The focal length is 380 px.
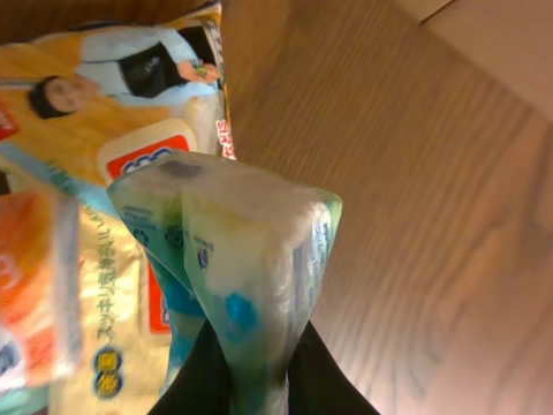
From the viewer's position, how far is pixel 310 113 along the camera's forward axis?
0.228m

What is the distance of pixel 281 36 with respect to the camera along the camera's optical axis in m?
0.223

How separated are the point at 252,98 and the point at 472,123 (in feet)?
0.498

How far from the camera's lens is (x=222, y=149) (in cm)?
15.5

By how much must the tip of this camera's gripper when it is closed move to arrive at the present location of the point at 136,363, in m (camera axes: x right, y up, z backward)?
(-0.053, -0.033, -0.061)

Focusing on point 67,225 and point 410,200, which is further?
point 410,200

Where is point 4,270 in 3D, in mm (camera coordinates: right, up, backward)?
(-102, -24, -132)

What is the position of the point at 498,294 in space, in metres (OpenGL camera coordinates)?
(0.149, -0.059, -0.263)

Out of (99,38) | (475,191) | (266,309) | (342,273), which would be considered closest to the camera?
(266,309)

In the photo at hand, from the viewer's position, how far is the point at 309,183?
226 mm

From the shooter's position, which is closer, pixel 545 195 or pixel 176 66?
pixel 176 66

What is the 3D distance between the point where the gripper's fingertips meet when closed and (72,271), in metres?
0.088

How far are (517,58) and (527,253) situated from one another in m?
0.132

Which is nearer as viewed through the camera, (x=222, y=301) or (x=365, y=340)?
(x=222, y=301)

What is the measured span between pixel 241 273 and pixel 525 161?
0.274 meters

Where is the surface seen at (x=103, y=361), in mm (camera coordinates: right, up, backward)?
(-72, -64, -149)

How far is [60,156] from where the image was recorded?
14.9cm

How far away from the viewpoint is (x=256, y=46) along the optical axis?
21.8 cm

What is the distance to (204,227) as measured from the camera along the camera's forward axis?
0.249ft

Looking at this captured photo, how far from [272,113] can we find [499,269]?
186mm

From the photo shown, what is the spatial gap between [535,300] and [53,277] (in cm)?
29.9

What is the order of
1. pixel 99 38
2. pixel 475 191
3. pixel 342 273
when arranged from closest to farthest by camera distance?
pixel 99 38 → pixel 342 273 → pixel 475 191

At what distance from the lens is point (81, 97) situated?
14.3 cm

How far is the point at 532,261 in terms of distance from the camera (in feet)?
0.891

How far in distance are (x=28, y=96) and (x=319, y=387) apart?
14.9cm

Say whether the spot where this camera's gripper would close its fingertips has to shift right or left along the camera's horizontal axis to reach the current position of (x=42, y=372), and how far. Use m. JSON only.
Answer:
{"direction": "left", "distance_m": 0.078}

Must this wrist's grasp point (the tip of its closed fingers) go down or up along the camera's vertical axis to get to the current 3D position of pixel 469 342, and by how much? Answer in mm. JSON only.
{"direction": "down", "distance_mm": 55}
